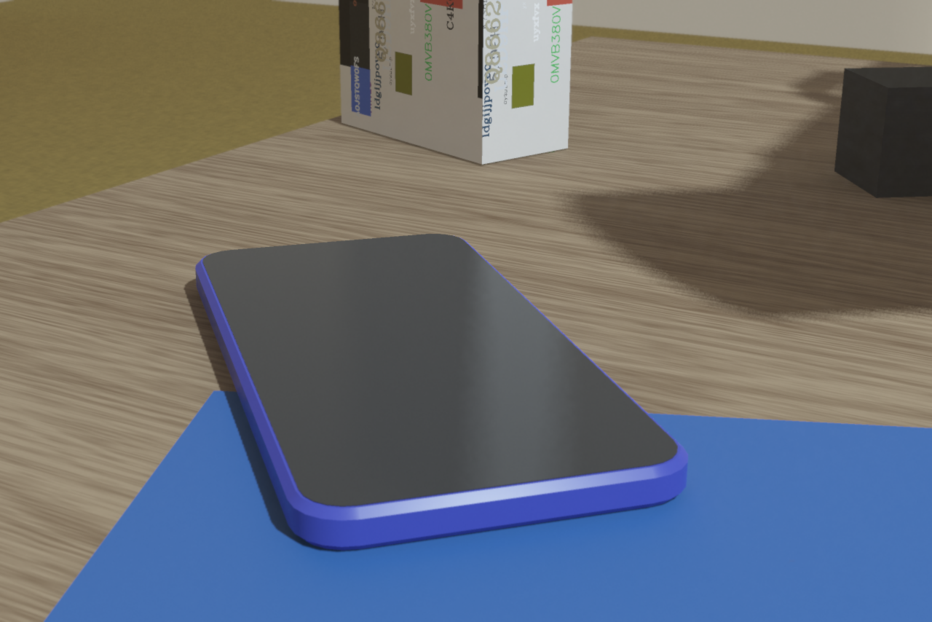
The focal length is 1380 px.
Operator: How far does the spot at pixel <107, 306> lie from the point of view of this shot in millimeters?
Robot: 354
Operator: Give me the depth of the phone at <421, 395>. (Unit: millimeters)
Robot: 278
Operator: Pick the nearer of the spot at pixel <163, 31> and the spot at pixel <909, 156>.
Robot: spot at pixel <909, 156>
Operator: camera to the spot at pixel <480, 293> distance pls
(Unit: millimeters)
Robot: 337
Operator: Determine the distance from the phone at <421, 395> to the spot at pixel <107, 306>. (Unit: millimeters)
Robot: 114
